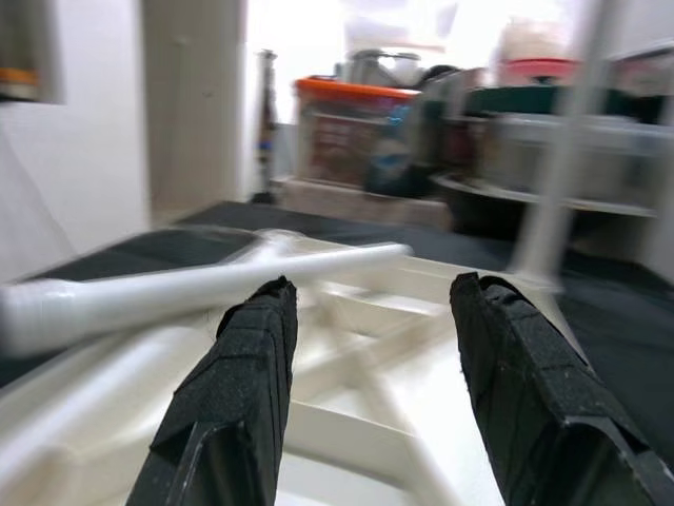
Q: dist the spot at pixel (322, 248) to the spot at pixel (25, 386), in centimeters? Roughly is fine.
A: 32
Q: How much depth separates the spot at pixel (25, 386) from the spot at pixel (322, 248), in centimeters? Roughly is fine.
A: 28
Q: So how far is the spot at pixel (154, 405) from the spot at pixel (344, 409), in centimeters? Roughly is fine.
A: 12
